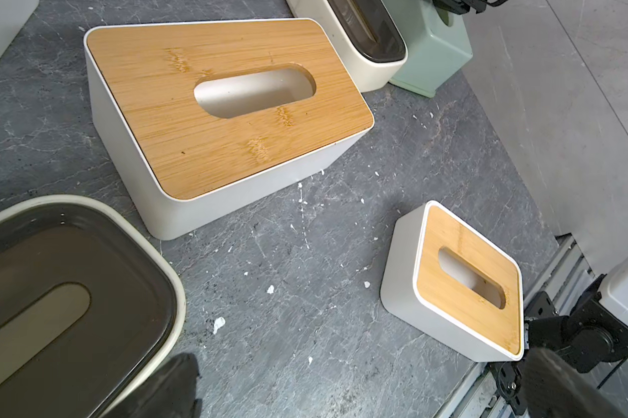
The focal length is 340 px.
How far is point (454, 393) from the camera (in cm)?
39.3
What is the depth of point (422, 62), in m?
0.532
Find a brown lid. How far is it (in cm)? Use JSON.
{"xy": [202, 149], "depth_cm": 23.5}
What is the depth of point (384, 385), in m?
0.347
